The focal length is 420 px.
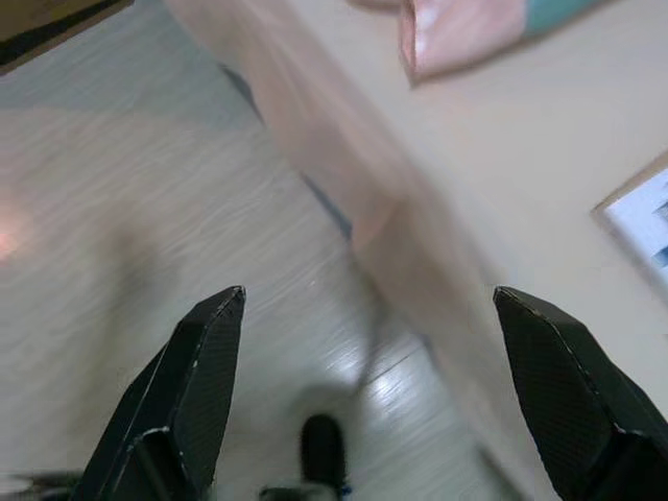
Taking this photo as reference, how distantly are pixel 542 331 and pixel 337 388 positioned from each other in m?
0.605

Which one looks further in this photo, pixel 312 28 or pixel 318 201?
pixel 318 201

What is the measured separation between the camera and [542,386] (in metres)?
0.087

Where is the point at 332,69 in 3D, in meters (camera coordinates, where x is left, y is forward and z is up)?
(0.003, 0.274, 0.114)

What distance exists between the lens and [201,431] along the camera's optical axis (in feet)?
0.253

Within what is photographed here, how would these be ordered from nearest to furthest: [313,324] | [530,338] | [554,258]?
1. [530,338]
2. [554,258]
3. [313,324]

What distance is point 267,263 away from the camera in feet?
2.282

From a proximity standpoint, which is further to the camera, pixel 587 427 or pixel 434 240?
pixel 434 240

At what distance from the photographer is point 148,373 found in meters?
0.075

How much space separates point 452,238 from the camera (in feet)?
0.843

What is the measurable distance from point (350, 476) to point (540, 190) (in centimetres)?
55.6

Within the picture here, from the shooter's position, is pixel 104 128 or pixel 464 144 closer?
pixel 464 144

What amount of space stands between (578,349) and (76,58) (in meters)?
1.024

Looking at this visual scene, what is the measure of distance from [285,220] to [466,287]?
47.6cm

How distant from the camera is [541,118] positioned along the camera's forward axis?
23.7cm

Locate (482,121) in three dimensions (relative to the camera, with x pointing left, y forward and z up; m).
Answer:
(-0.083, 0.241, 0.070)

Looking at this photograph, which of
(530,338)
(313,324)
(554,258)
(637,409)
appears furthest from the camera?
(313,324)

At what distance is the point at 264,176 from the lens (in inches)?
28.68

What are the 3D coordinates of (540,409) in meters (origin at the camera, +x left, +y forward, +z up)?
(-0.042, 0.087, -0.034)

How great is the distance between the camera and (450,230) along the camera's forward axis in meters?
0.256

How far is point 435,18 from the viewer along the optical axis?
23.4cm

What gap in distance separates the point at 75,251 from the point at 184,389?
0.813 metres

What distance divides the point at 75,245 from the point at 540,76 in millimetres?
786
